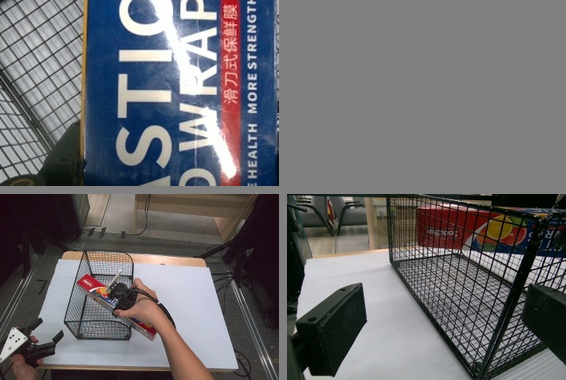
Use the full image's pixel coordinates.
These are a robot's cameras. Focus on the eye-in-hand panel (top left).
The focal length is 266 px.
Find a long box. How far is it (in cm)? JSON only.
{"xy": [177, 128], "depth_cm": 7.4}
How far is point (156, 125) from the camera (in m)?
0.074
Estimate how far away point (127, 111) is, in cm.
7.5
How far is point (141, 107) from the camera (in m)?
0.075
